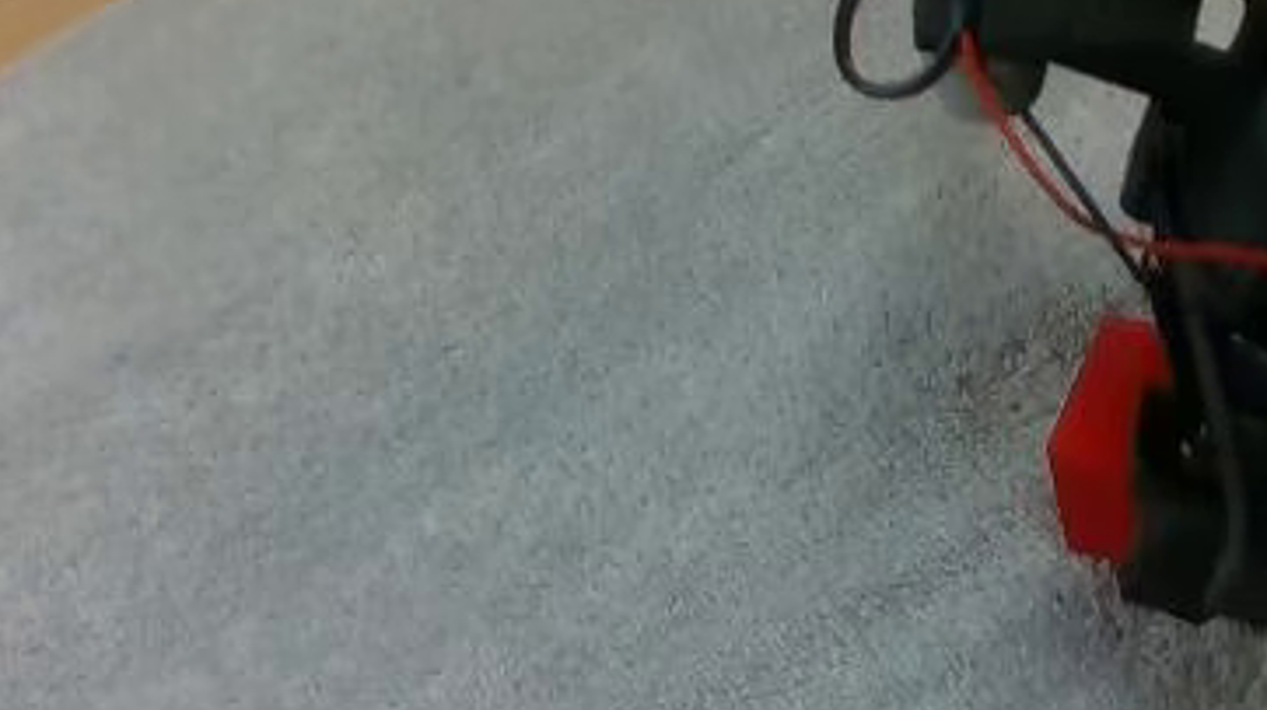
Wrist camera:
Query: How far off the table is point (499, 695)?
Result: 0.0 centimeters.
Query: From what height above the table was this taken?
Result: 39.9 centimeters.
